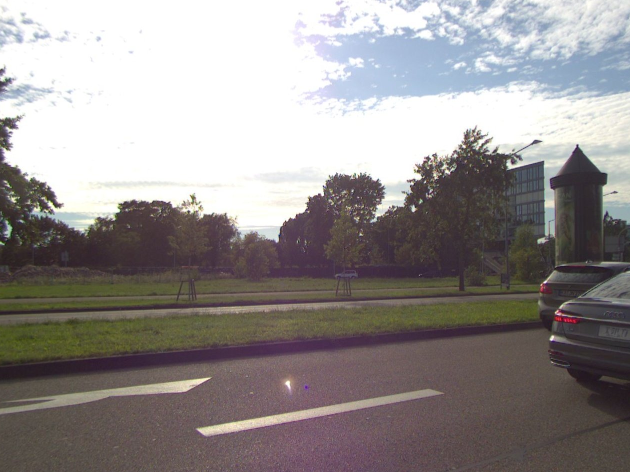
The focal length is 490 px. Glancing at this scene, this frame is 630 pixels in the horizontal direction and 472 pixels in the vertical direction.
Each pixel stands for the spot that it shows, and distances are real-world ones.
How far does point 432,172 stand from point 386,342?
2619cm

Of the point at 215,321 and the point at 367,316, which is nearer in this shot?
the point at 215,321

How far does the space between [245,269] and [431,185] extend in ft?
133

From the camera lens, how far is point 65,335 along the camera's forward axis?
7.66 m

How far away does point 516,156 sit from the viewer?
34738mm

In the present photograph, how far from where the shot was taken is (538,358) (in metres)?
5.71

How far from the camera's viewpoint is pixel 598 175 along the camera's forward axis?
1734 cm

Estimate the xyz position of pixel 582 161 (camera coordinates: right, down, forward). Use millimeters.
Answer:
(9043, -2397, 17628)

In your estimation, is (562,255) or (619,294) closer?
(619,294)

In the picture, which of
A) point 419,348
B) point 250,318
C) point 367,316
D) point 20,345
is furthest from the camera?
point 367,316

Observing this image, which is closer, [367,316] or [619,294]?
[619,294]

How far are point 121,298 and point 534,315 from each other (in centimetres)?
2046

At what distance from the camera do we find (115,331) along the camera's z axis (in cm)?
820

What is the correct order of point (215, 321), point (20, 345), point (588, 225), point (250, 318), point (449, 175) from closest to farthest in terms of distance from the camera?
point (20, 345) → point (215, 321) → point (250, 318) → point (588, 225) → point (449, 175)

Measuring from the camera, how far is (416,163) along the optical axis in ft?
112

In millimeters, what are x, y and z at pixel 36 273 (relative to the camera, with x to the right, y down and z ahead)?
(-32738, 4162, 55456)

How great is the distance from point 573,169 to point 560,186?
0.67 meters

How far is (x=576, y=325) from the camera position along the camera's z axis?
18.1 feet

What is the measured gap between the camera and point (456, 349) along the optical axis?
8504 millimetres

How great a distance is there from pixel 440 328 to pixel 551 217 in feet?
32.5

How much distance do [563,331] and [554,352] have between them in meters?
0.25

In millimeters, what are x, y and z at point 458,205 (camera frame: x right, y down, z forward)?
(10158, -2040, 36283)

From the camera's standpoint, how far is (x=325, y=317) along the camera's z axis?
10983mm
